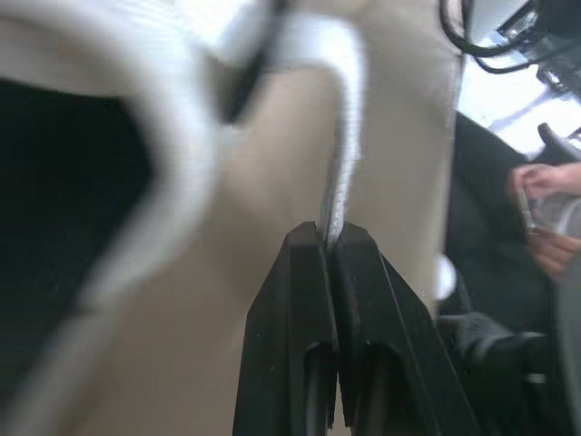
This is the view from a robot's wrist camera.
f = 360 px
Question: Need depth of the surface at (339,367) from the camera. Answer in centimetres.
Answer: Approx. 6.1 cm.

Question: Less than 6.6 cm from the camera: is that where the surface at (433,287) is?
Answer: No.

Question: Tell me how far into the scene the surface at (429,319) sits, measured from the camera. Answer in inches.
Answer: Approx. 2.5 in.

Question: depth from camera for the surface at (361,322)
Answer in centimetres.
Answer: Approx. 6.1 cm.

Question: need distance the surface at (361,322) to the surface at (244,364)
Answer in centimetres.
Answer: Approx. 2.1 cm.

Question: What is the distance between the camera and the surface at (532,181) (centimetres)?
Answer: Approx. 80.7 cm.

